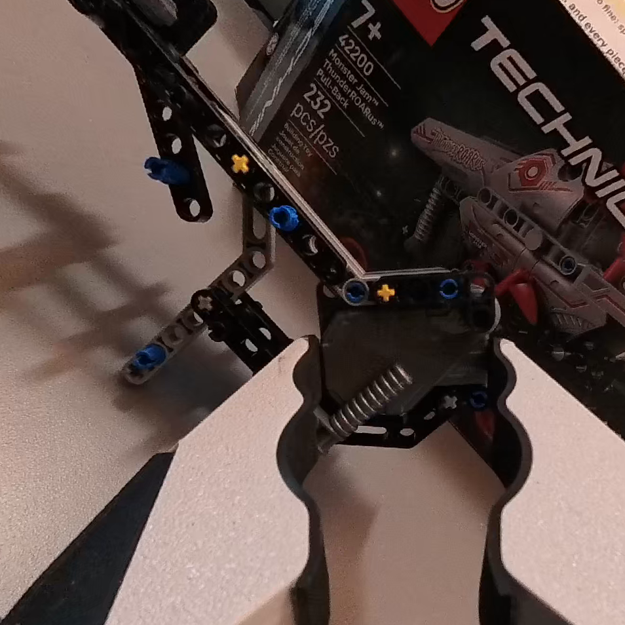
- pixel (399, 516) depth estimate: 7 inches
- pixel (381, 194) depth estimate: 9 inches
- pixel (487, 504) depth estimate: 9 inches
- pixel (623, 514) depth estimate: 3 inches
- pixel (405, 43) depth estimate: 8 inches
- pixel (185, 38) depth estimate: 6 inches
